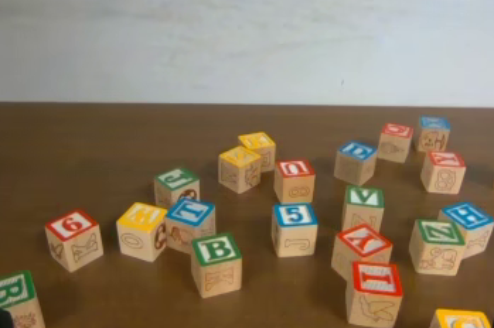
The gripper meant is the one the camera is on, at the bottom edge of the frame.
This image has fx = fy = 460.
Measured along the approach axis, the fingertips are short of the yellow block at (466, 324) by 13.2cm.
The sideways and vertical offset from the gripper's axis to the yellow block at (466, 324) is 13.6cm right and 13.4cm down.
